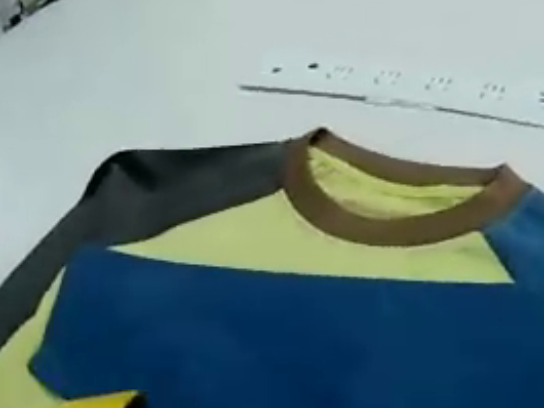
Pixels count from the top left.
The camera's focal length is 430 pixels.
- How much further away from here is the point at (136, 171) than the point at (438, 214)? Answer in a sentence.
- Subtracting the depth of the point at (438, 214) from that of the point at (136, 171) gives 9.3 cm.
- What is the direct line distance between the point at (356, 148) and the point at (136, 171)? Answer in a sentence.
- The distance separating the point at (356, 148) and the point at (136, 171) is roughly 15.5 cm.
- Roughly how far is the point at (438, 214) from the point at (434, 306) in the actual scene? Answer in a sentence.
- The estimated distance from the point at (434, 306) to the point at (438, 214) is 5.5 cm.
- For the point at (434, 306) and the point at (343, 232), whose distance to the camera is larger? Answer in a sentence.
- Of the pair the point at (434, 306) and the point at (343, 232), the one farther out is the point at (343, 232).
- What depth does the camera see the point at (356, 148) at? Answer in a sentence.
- The range from the camera to the point at (356, 148) is 26.2 cm.
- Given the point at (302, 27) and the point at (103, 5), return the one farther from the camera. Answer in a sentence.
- Comparing the point at (103, 5) and the point at (302, 27), the more distant object is the point at (103, 5).
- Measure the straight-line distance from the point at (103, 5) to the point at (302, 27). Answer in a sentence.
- Taking depth into account, the point at (103, 5) and the point at (302, 27) are 72.7 cm apart.
